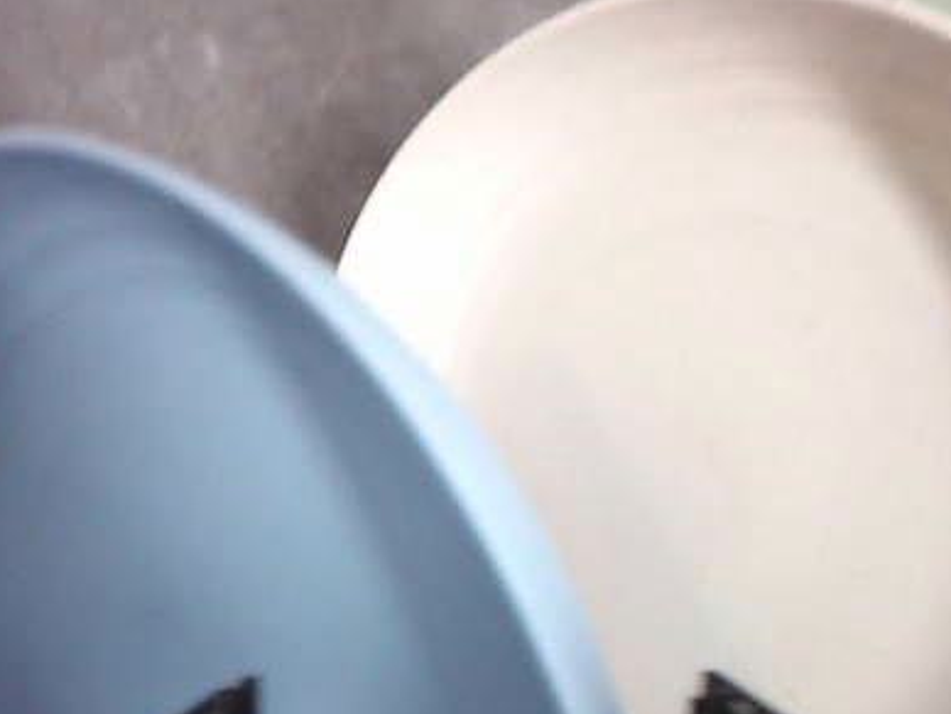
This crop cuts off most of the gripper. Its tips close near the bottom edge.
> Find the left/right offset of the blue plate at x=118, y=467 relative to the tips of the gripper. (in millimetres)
Should be 58 millimetres left.
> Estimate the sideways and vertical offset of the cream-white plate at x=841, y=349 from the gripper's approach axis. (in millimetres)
Go 69 millimetres right and 22 millimetres up.
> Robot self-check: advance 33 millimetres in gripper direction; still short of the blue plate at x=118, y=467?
Yes
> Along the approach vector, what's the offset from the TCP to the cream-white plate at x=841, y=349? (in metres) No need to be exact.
Around 0.09 metres forward.
